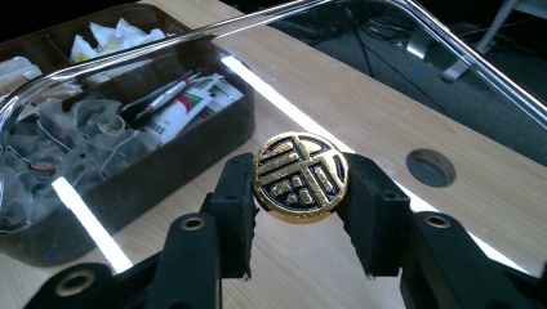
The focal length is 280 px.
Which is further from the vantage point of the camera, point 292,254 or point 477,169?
point 477,169

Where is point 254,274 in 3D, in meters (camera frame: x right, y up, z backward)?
(-0.015, -0.097, -0.224)

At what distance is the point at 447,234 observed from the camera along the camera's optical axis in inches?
2.44

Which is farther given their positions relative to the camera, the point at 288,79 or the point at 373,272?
the point at 288,79

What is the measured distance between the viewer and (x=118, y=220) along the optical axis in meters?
0.235

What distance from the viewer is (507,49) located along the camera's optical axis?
1.666 metres

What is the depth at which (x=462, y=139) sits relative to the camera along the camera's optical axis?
0.315m

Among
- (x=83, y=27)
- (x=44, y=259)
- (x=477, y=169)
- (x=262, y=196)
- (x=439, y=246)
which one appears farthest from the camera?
(x=83, y=27)

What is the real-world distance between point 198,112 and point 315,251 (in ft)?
0.532

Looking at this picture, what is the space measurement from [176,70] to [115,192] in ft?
0.585

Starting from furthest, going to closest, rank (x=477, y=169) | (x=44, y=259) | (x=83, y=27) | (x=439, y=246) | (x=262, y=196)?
1. (x=83, y=27)
2. (x=477, y=169)
3. (x=44, y=259)
4. (x=262, y=196)
5. (x=439, y=246)

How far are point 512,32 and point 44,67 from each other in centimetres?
227.6

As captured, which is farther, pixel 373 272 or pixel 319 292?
pixel 319 292

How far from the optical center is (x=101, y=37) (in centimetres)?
34.8

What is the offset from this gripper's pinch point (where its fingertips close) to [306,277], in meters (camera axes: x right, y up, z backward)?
(0.018, -0.092, -0.110)

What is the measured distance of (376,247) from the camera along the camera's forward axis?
2.88 inches

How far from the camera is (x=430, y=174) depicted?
0.286 metres

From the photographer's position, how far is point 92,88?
281 millimetres

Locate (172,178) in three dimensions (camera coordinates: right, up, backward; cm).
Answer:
(-9.1, -2.2, -25.3)

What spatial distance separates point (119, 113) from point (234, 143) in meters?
0.110

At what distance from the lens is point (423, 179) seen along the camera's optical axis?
0.926 feet

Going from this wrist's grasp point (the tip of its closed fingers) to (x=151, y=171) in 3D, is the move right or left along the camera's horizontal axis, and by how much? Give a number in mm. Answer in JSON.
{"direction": "left", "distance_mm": 108}

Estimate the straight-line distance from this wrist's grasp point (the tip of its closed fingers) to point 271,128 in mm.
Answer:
212

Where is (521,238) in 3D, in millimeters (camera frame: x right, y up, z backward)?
(218, -74, -245)

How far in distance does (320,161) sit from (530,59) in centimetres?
216.5

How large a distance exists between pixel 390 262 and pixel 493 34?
6.183 feet

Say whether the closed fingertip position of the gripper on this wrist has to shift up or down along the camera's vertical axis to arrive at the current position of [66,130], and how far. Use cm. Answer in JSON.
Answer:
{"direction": "up", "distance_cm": 2.8}
